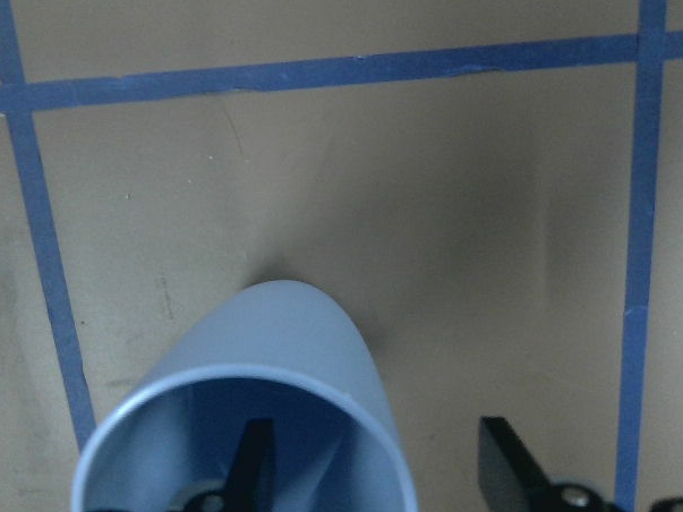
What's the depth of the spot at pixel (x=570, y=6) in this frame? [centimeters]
The spot at pixel (x=570, y=6) is at a depth of 18.6cm.
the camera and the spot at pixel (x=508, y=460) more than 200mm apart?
no
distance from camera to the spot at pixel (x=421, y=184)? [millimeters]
The z-distance from the camera to the spot at pixel (x=421, y=184) is 202mm.
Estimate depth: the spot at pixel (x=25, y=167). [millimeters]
Seen from the camera, the spot at pixel (x=25, y=167) lies at a depth of 199mm.
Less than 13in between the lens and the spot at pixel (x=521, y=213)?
yes
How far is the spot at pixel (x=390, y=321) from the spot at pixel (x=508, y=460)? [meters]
The Euclidean distance from the spot at pixel (x=390, y=321) to the spot at pixel (x=508, y=460) measures 0.094m.
